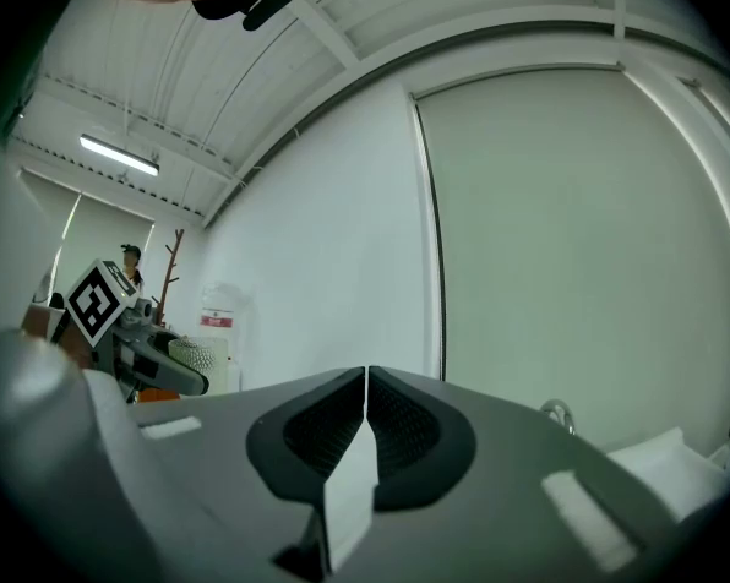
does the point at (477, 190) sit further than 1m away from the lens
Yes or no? no
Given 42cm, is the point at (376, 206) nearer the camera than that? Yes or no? no
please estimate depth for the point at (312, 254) roughly 81.2cm
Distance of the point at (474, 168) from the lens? roughly 53.4cm
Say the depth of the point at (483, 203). roughly 50.8cm
